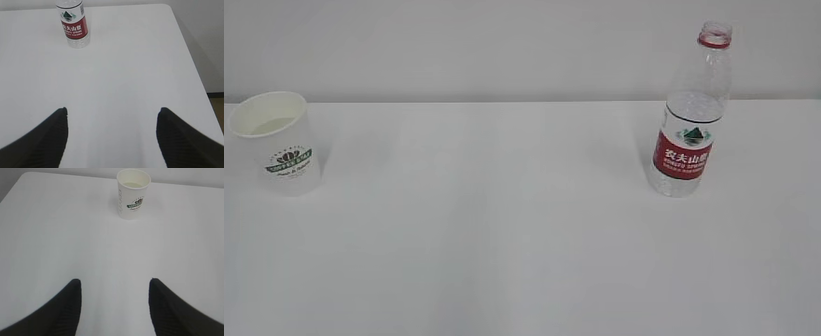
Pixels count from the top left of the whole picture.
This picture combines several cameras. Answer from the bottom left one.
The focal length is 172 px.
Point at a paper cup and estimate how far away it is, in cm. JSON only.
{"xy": [133, 194], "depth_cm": 42.3}
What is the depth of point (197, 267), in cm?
40.9
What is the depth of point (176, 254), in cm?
43.1
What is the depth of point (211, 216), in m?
0.524
